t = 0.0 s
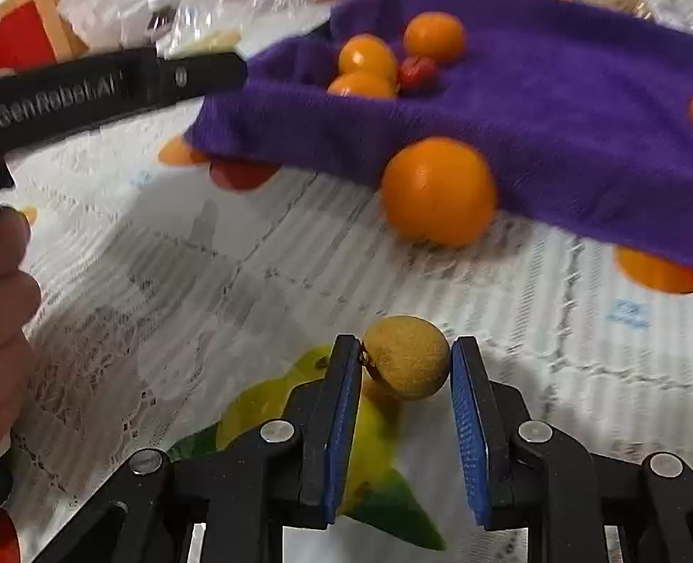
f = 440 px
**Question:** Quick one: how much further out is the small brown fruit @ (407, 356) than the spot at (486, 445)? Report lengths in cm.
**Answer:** 4.2

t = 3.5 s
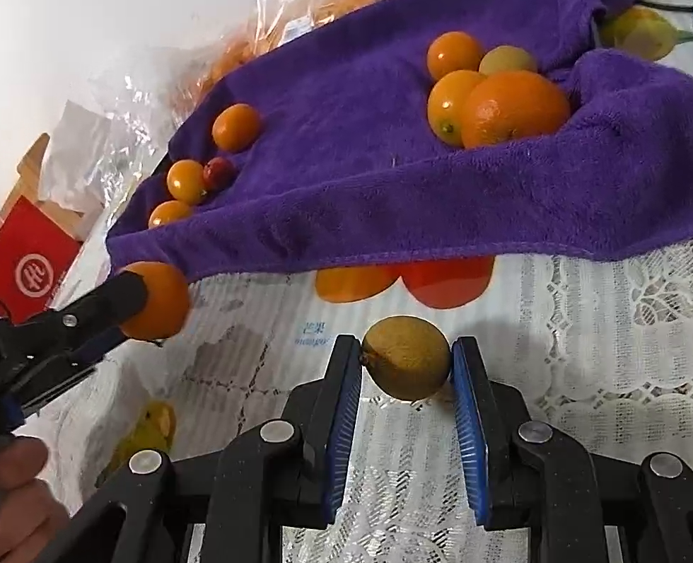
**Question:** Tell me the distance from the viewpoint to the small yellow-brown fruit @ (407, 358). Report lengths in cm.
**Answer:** 11.8

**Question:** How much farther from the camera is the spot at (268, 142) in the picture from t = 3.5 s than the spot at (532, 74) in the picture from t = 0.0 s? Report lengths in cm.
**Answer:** 6.6

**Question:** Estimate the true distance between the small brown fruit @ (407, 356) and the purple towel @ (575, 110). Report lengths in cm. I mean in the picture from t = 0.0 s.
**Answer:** 18.3

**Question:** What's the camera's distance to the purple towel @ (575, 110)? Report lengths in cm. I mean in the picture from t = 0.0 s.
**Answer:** 20.7

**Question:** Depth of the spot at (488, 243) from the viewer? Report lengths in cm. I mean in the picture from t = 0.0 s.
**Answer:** 16.7

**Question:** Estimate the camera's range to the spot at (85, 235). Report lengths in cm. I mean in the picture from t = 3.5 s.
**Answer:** 81.0

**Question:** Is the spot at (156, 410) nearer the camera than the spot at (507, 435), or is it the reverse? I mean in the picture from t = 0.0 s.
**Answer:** spot at (507, 435)

